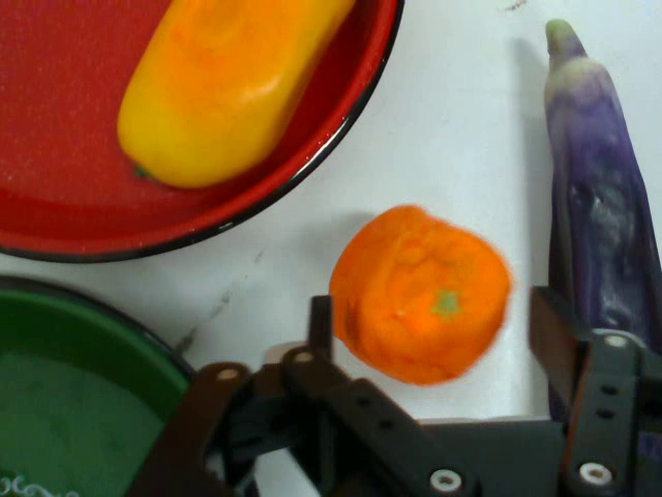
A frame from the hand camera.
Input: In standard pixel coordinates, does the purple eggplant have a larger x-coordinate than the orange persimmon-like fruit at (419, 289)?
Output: Yes
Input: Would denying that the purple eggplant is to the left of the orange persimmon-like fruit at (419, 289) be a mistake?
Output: No
